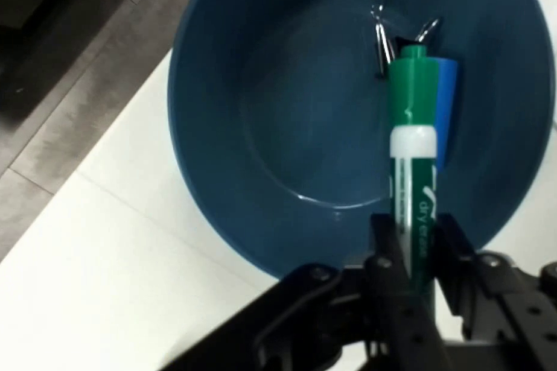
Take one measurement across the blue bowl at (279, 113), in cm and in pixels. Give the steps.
Physical size ≈ 17.1 cm
Edges: (170, 121), (551, 121)
Size in pixels = 551 - 170 = 381 px
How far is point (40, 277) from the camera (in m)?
0.241
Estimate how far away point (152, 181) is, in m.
0.243
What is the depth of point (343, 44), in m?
0.240
